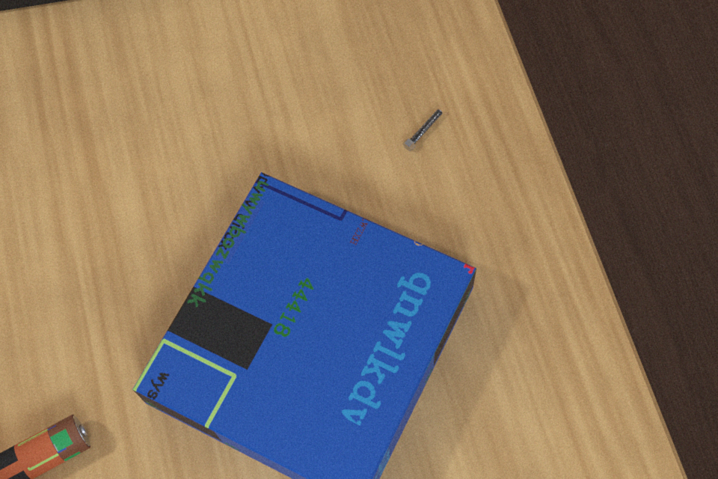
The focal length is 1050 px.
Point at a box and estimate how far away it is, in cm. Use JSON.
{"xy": [307, 336], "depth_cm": 38.6}
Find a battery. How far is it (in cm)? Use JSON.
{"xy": [45, 450], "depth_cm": 38.4}
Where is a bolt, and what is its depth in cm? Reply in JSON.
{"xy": [422, 131], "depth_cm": 43.9}
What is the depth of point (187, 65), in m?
0.46
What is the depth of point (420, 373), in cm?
37.9
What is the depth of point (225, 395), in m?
0.38
